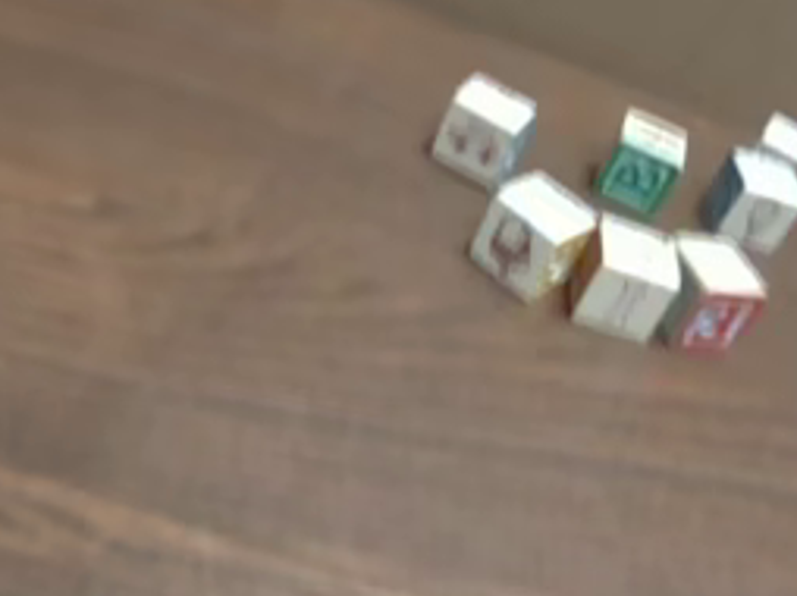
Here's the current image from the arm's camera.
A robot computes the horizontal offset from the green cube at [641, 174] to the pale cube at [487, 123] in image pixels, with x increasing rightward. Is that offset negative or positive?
negative
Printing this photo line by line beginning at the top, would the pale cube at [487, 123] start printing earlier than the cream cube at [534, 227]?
yes
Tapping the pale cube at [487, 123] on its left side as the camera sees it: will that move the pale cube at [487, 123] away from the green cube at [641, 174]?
no
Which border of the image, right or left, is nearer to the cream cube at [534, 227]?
right
